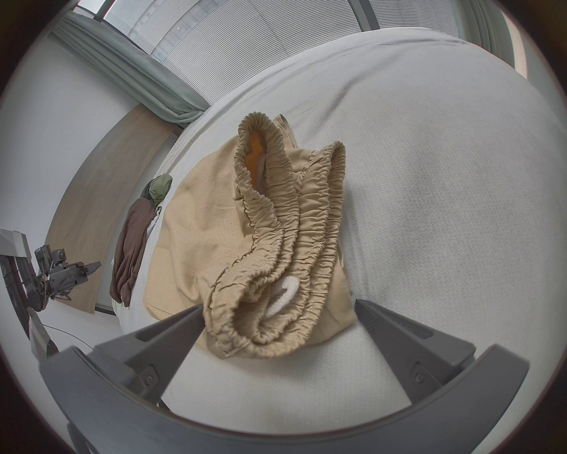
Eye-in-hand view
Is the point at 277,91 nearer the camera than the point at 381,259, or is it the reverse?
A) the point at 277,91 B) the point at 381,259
B)

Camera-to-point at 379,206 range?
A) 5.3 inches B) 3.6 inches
B)

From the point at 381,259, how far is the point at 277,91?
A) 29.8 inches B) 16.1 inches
B)

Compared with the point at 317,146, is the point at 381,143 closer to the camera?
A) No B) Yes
B)

